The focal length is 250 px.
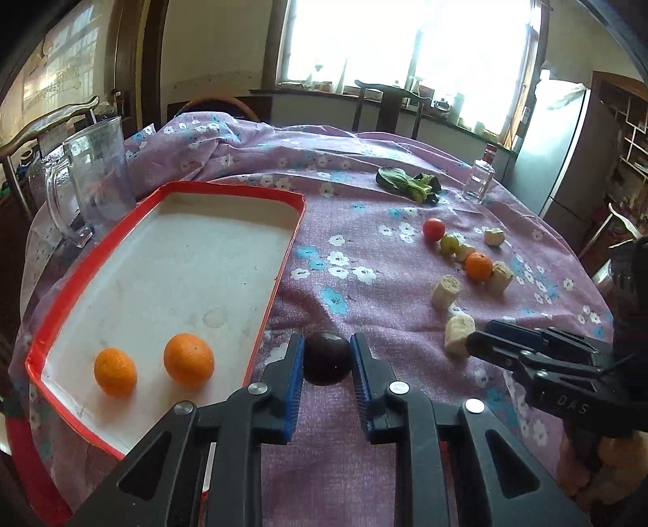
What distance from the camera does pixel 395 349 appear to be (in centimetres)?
18.9

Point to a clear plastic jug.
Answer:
[93,178]

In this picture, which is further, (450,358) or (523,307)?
(523,307)

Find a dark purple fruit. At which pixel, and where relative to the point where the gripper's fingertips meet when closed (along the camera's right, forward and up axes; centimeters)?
(327, 358), offset (0.0, -1.4, -0.4)

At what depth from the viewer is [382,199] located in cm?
37.6

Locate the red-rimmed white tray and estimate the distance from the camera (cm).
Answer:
(227,227), 26.8 cm

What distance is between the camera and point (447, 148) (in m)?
1.39

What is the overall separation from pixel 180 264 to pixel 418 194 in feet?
1.22

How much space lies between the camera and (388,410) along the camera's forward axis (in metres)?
0.07

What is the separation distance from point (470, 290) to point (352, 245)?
14.9 centimetres

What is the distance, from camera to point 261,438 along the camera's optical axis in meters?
0.07

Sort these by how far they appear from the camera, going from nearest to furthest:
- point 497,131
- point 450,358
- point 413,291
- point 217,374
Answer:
1. point 217,374
2. point 450,358
3. point 413,291
4. point 497,131

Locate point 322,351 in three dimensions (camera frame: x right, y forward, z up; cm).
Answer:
(-0.3, 11.8, -3.5)

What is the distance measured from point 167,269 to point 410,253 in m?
0.27

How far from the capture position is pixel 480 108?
1.22m

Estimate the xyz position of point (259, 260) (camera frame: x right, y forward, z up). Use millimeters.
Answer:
(-67, 240, 17)

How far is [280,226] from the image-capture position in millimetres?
283

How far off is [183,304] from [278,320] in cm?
8.5

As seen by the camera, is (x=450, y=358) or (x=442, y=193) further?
(x=442, y=193)

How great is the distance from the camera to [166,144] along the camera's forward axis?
0.28 m
